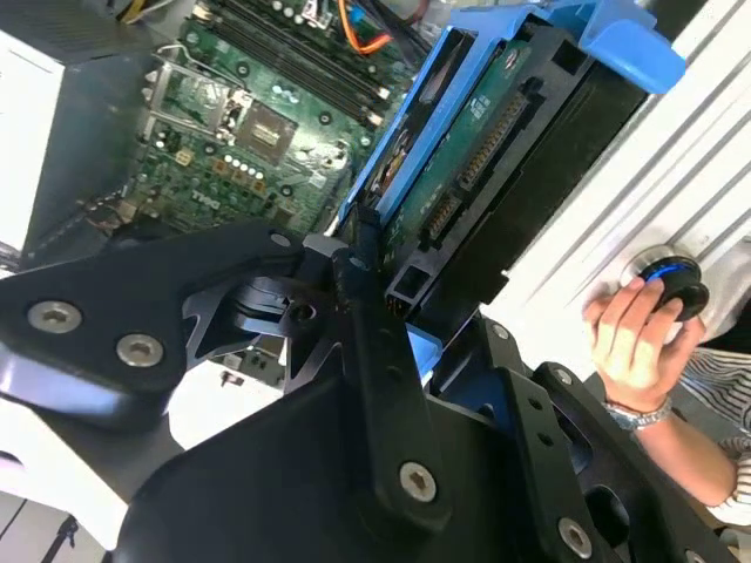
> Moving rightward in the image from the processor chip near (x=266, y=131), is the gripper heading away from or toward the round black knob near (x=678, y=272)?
Toward
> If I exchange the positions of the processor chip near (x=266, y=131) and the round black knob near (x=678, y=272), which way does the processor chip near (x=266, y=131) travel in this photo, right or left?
Right
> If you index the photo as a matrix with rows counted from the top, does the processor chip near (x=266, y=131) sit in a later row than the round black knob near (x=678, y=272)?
No
